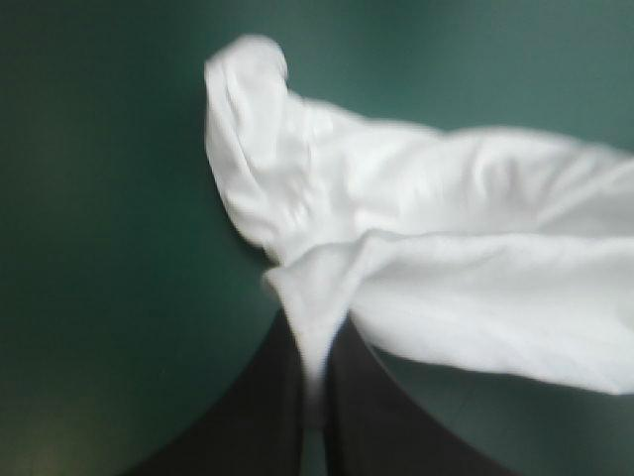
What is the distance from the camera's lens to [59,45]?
39.1cm

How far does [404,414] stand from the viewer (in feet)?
0.240

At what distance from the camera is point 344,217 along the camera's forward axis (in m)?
0.325

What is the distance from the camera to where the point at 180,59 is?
0.391m

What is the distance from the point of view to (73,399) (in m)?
0.320

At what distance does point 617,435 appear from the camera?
329mm

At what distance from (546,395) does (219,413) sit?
0.323 m

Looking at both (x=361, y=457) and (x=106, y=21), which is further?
(x=106, y=21)

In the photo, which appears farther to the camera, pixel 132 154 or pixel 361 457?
pixel 132 154

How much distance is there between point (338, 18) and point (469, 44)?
0.109 meters

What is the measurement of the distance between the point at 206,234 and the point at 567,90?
0.306m

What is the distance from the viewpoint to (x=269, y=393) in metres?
0.079

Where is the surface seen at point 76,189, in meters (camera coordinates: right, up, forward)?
(-0.172, 0.017, 0.360)

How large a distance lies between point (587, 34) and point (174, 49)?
340 millimetres

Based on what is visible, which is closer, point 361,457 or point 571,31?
point 361,457

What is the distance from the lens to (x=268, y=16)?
15.86 inches

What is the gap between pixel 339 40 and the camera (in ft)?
1.313

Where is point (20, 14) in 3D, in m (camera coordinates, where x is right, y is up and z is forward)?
(-0.234, 0.160, 0.396)

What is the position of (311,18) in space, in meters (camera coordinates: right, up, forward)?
(-0.001, 0.160, 0.404)

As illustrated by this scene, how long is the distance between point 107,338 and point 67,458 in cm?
7.4

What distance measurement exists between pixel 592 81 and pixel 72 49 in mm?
417
